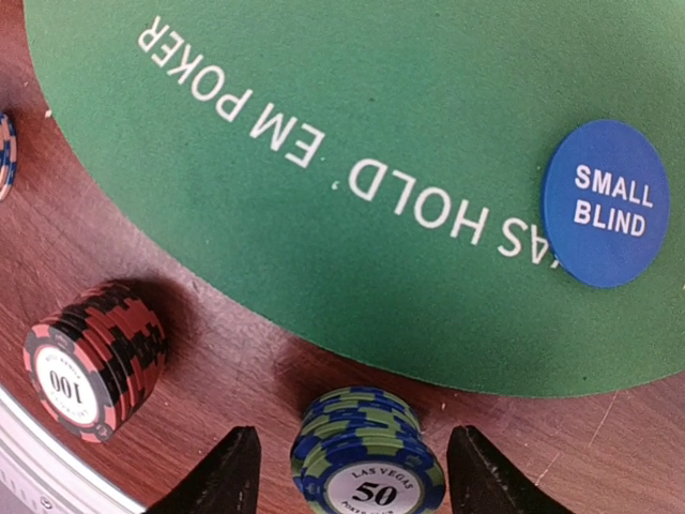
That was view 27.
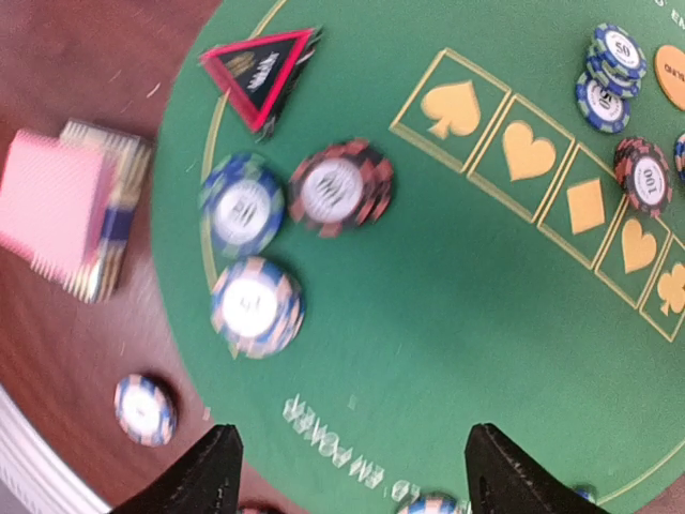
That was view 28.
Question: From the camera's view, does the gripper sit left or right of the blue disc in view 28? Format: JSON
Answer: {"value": "left"}

